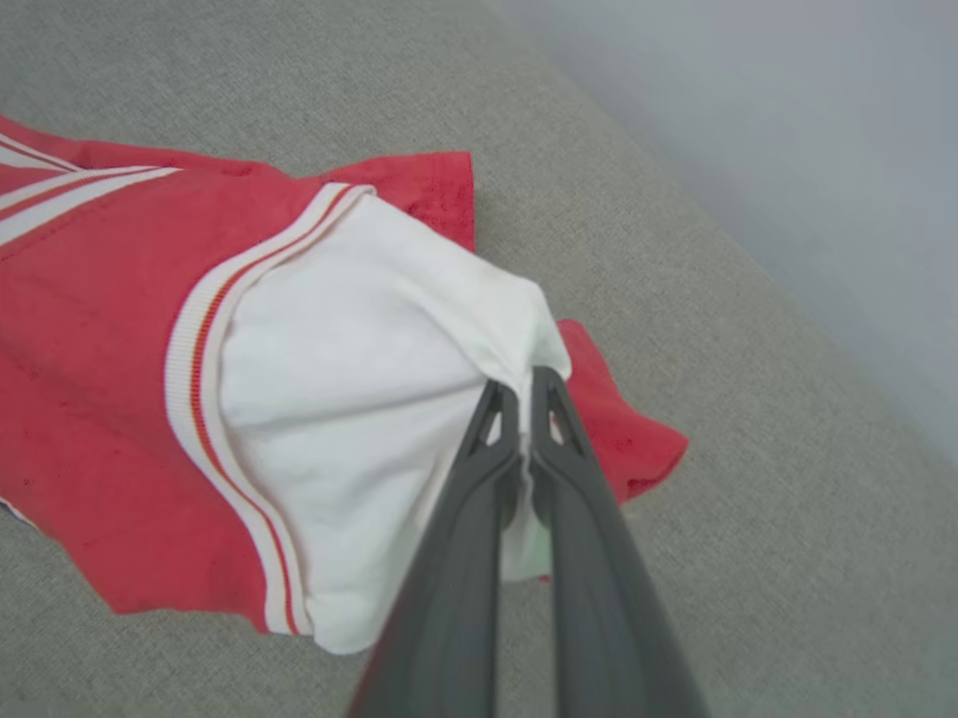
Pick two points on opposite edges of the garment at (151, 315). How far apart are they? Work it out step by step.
Real size: about 17.8 cm
Endpoints: (106, 601), (177, 152)
Size in pixels = sqrt((177 - 106)^2 + (601 - 152)^2) = 455 px
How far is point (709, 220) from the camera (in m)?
0.304
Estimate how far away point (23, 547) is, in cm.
16.2
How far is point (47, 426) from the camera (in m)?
0.161
